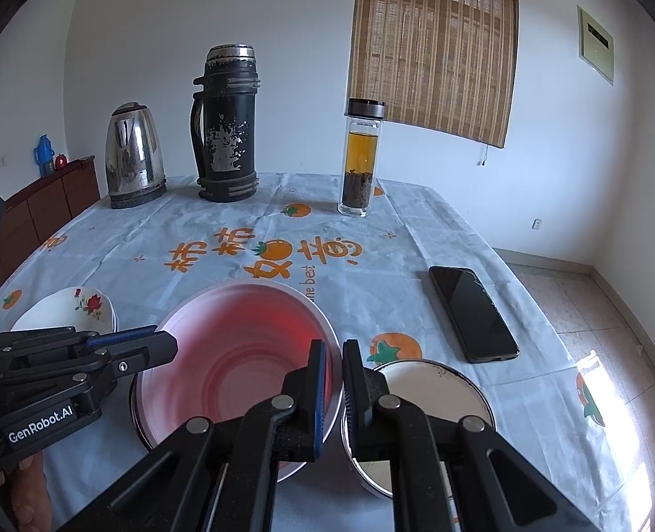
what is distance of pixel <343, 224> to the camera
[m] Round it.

0.47 m or so.

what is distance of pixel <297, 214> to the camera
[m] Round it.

0.49 m or so.

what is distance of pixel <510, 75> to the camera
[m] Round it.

1.26 m or so.

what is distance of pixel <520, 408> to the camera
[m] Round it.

0.19 m or so.

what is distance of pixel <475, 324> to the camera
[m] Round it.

0.28 m or so.

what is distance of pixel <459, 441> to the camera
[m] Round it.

0.06 m or so.

